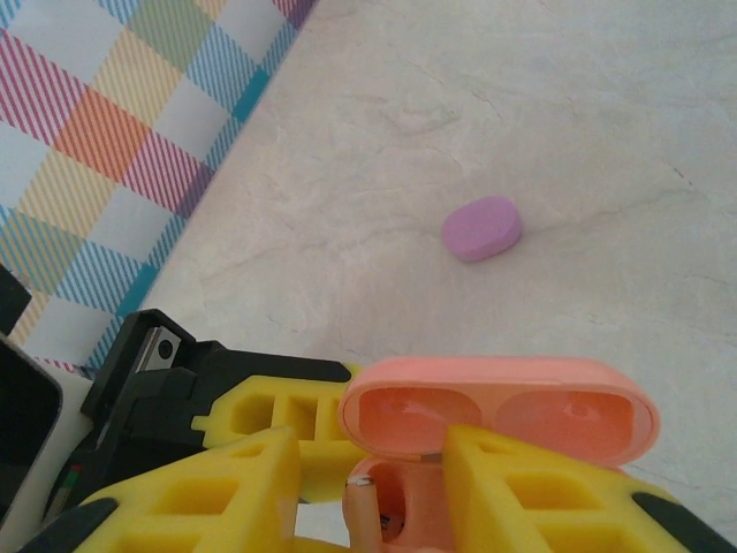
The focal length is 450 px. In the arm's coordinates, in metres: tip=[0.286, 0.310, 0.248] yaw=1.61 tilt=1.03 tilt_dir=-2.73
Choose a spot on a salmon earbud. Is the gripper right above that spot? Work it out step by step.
Salmon earbud: pixel (362, 516)
Going straight down, the gripper lands at: (374, 449)
Offset right in the image ≈ 0.000 m
Offset up in the image ≈ -0.012 m
Image right, in the arm's axes = (cos(yaw), sin(yaw)) = (cos(1.61), sin(1.61)) = (-0.039, 0.999)
Image up, in the arm's axes = (-sin(yaw), cos(yaw)) = (-0.999, -0.039)
Move = offset right × image right + offset up × image up = 0.000 × (-0.039, 0.999) + (-0.012) × (-0.999, -0.039) = (0.012, 0.000) m
Goal = tip + move = (0.286, 0.310) + (0.012, 0.000) = (0.298, 0.310) m
Distance to move = √(0.012² + 0.000²) = 0.012 m
Lined up (within 0.02 m)? 0.012 < 0.02, so yes
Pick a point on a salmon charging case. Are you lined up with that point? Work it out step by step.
Salmon charging case: pixel (501, 413)
Going straight down, the gripper lands at: (374, 449)
Offset right in the image ≈ 0.026 m
Offset up in the image ≈ 0.005 m
Image right, in the arm's axes = (cos(yaw), sin(yaw)) = (cos(1.61), sin(1.61)) = (-0.039, 0.999)
Image up, in the arm's axes = (-sin(yaw), cos(yaw)) = (-0.999, -0.039)
Move = offset right × image right + offset up × image up = 0.026 × (-0.039, 0.999) + 0.005 × (-0.999, -0.039) = (-0.006, 0.026) m
Goal = tip + move = (0.286, 0.310) + (-0.006, 0.026) = (0.280, 0.336) m
Distance to move = √((-0.006)² + 0.026²) = 0.027 m
Lined up (within 0.02 m)? 0.027 ≥ 0.02, so no
